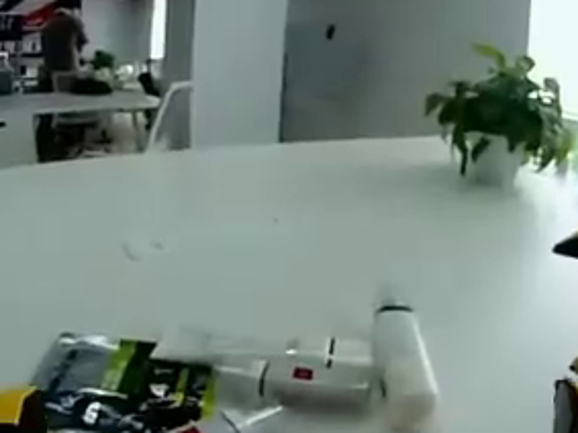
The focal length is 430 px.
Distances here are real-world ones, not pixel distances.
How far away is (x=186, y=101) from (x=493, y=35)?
6.700 ft

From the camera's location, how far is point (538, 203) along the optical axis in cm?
89.2

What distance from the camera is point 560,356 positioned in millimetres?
370

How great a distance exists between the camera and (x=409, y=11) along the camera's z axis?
275.3cm

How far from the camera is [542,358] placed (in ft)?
1.216

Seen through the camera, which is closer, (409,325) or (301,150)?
(409,325)

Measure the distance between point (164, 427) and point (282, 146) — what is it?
43.32 inches

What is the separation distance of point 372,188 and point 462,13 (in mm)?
2172

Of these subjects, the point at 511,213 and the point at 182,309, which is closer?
the point at 182,309

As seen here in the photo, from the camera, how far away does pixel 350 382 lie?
1.033 ft

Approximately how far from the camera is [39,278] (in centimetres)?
46.6

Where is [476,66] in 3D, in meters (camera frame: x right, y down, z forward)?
(1.185, -0.935, 2.430)

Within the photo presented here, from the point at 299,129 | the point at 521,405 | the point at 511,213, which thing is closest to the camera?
the point at 521,405

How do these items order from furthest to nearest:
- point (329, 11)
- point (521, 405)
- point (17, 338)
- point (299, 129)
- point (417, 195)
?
1. point (299, 129)
2. point (329, 11)
3. point (417, 195)
4. point (17, 338)
5. point (521, 405)

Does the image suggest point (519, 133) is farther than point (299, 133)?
No

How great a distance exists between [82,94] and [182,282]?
285.0 centimetres

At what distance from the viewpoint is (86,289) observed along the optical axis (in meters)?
0.459

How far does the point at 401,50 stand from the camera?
2876 millimetres

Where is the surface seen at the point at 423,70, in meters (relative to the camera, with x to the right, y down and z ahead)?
(0.927, -0.997, 2.756)

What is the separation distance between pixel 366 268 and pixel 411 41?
2684mm

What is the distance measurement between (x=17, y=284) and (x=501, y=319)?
570 millimetres

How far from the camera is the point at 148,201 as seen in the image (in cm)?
76.3

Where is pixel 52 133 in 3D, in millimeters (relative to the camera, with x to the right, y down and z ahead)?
(-2161, -720, 3467)
